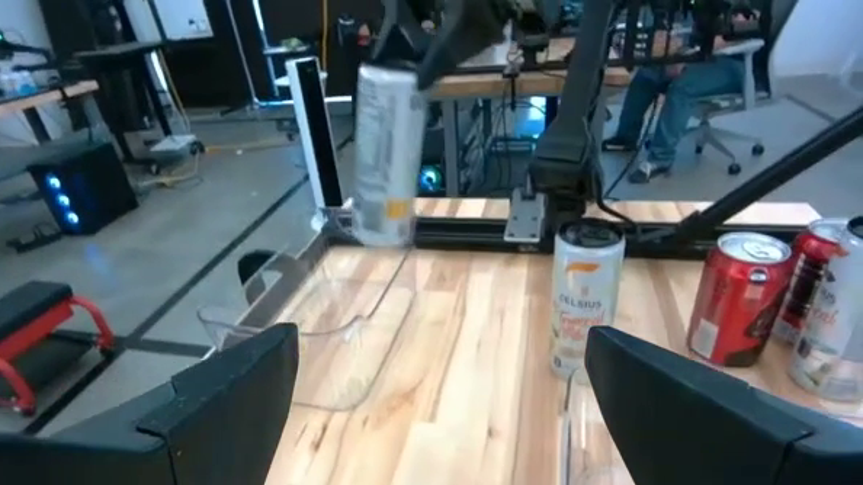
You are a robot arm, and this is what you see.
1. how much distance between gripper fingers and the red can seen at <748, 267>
about 16.1 in
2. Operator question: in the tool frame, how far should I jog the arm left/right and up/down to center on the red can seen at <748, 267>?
right 11.2 in and down 3.3 in
